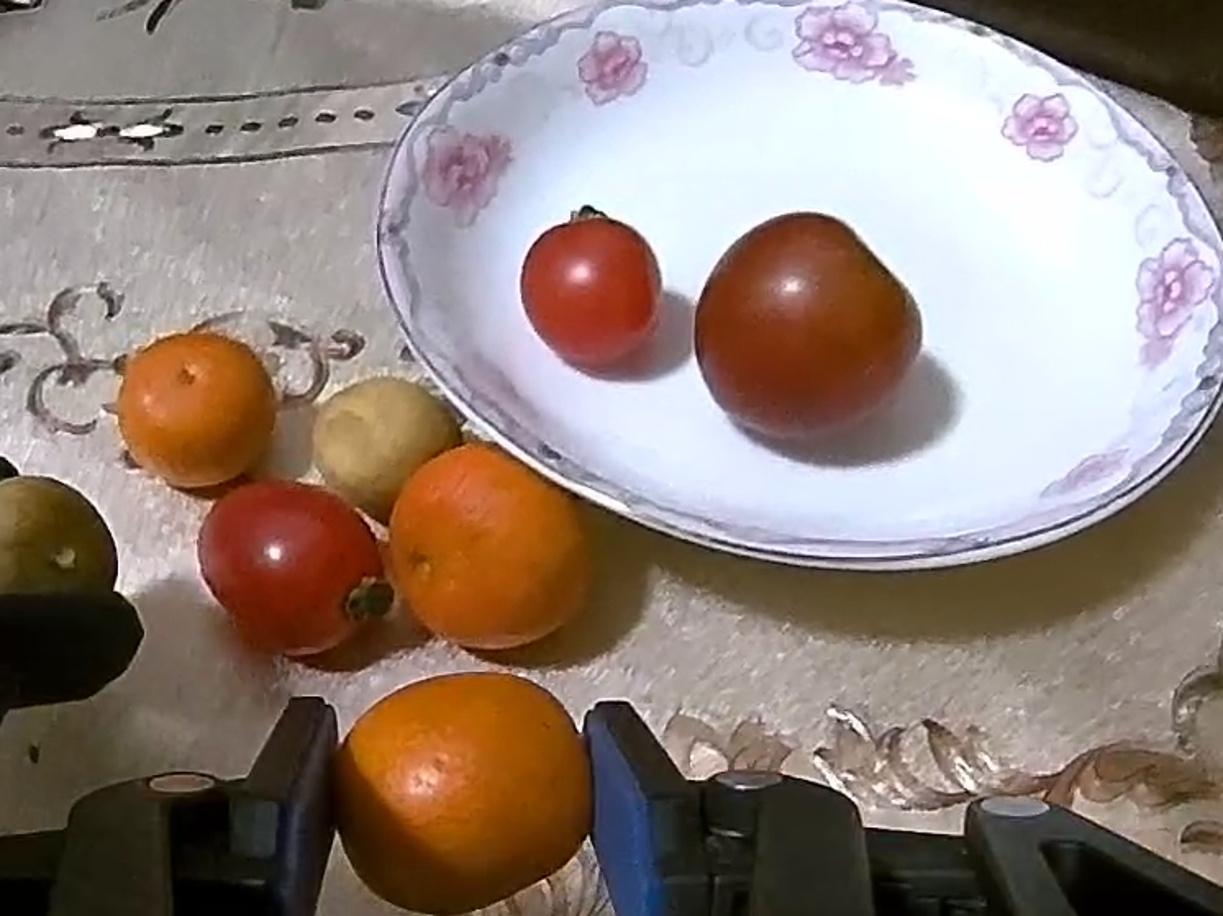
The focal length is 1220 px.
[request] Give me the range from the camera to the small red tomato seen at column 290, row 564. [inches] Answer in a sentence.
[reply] Seen from the camera, the small red tomato seen at column 290, row 564 lies at a depth of 7.9 in.
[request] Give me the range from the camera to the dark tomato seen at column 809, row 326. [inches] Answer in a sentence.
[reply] Seen from the camera, the dark tomato seen at column 809, row 326 lies at a depth of 8.0 in.
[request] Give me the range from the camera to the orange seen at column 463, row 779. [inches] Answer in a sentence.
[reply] Seen from the camera, the orange seen at column 463, row 779 lies at a depth of 5.1 in.
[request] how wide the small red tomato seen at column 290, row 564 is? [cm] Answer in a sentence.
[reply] Width-wise, the small red tomato seen at column 290, row 564 comes in at 2.8 cm.
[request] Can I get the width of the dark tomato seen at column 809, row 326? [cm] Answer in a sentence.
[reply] The real-world width of the dark tomato seen at column 809, row 326 is close to 3.9 cm.
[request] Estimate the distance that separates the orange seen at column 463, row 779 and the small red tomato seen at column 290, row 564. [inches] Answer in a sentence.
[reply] The small red tomato seen at column 290, row 564 lies at a distance from the orange seen at column 463, row 779 of about 3.1 in.
